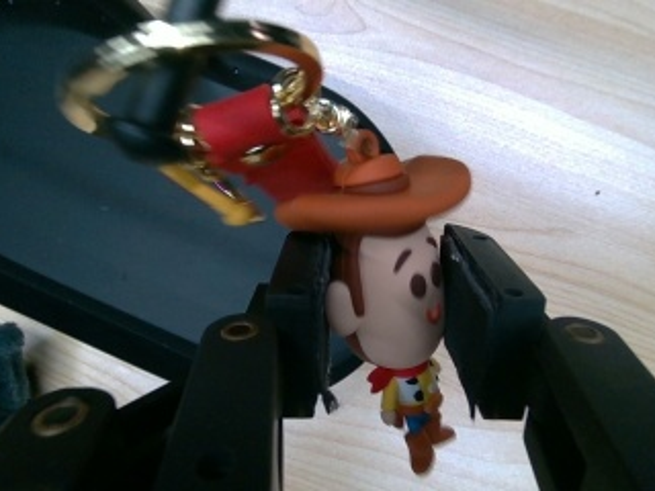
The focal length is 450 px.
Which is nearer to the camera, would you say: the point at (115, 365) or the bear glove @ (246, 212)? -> Not in this picture
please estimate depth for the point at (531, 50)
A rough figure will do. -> 9 inches
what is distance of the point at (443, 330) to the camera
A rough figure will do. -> 4 inches
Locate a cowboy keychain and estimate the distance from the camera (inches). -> (391, 297), 3 inches
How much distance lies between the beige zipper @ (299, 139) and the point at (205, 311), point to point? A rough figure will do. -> Not in the image
